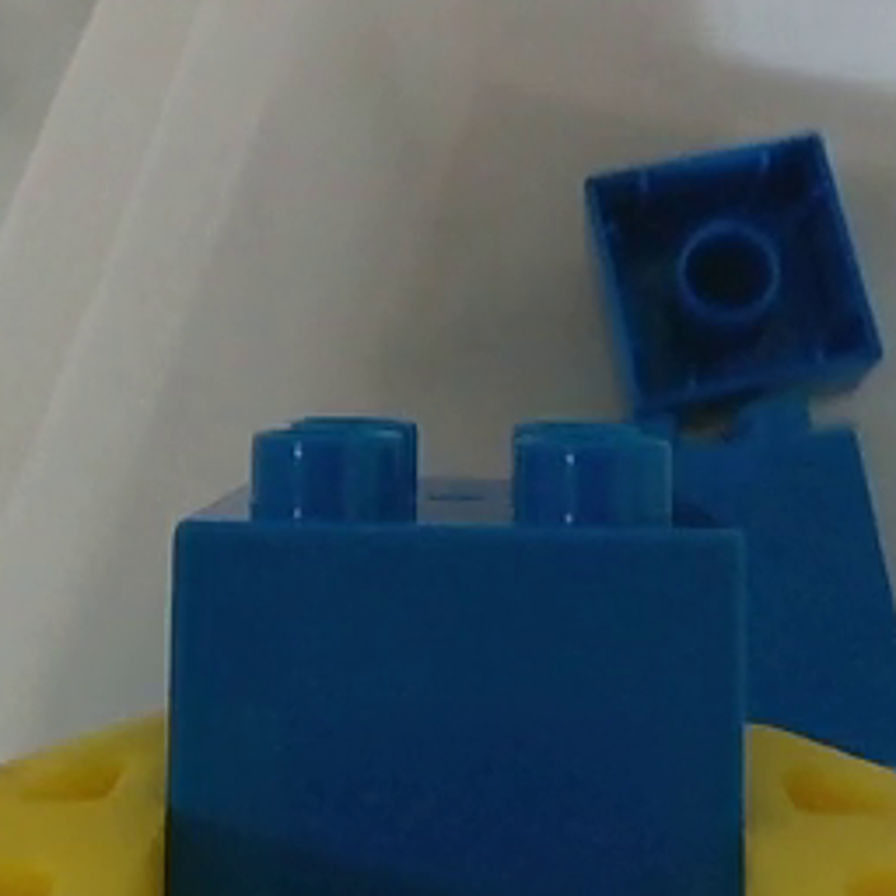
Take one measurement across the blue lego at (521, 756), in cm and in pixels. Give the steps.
True size ≈ 3.1 cm
Opposite edges: (169, 756), (740, 756)
Apparent size = 740 - 169 = 571 px
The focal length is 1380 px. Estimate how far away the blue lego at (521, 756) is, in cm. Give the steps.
Depth = focal length · true size / apparent size = 1380 · 3.1 / 571 = 7.5 cm
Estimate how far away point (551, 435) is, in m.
0.082
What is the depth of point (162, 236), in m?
0.128
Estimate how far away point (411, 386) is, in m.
0.199
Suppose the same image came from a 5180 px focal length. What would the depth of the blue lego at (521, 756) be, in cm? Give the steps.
Depth = focal length · true size / apparent size = 5180 · 3.1 / 571 = 28.1 cm
